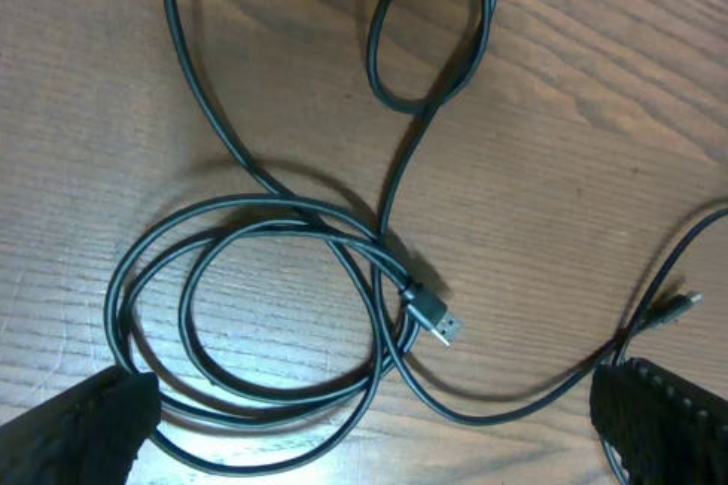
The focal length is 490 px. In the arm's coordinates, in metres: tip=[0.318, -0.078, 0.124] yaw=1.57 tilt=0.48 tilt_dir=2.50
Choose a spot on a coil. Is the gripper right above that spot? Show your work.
Coil: at (340, 232)
Where the gripper would land: (286, 268)
Error right in the picture: about 0.023 m
Error up in the picture: about 0.016 m
Picture right, in the arm's axes = (cos(yaw), sin(yaw)) = (cos(1.57), sin(1.57)) = (0.001, 1.000)
Picture up, in the arm's axes = (-sin(yaw), cos(yaw)) = (-1.000, 0.001)
Move = error right * picture right + error up * picture up = 0.023 * (0.001, 1.000) + 0.016 * (-1.000, 0.001) = (-0.016, 0.023) m
Goal = tip + move = (0.318, -0.078) + (-0.016, 0.023) = (0.302, -0.055) m
Distance to move = sqrt((-0.016)^2 + 0.023^2) = 0.028 m
Lined up (within 0.02 m)? 0.028 >= 0.02, so no
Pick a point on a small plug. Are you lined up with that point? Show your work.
Small plug: at (679, 305)
Where the gripper would land: (286, 268)
Error right in the picture: about 0.230 m
Error up in the picture: about -0.033 m
Picture right, in the arm's axes = (cos(yaw), sin(yaw)) = (cos(1.57), sin(1.57)) = (0.001, 1.000)
Picture up, in the arm's axes = (-sin(yaw), cos(yaw)) = (-1.000, 0.001)
Move = error right * picture right + error up * picture up = 0.230 * (0.001, 1.000) + (-0.033) * (-1.000, 0.001) = (0.033, 0.230) m
Goal = tip + move = (0.318, -0.078) + (0.033, 0.230) = (0.351, 0.152) m
Distance to move = sqrt(0.033^2 + 0.230^2) = 0.232 m
Lined up (within 0.02 m)? 0.232 >= 0.02, so no
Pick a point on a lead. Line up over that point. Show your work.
Lead: at (521, 411)
Where the gripper would land: (286, 268)
Error right in the picture: about 0.126 m
Error up in the picture: about -0.085 m
Picture right, in the arm's axes = (cos(yaw), sin(yaw)) = (cos(1.57), sin(1.57)) = (0.001, 1.000)
Picture up, in the arm's axes = (-sin(yaw), cos(yaw)) = (-1.000, 0.001)
Move = error right * picture right + error up * picture up = 0.126 * (0.001, 1.000) + (-0.085) * (-1.000, 0.001) = (0.085, 0.126) m
Goal = tip + move = (0.318, -0.078) + (0.085, 0.126) = (0.403, 0.048) m
Distance to move = sqrt(0.085^2 + 0.126^2) = 0.152 m
Lined up to begin with (within 0.02 m)? 0.152 >= 0.02, so no
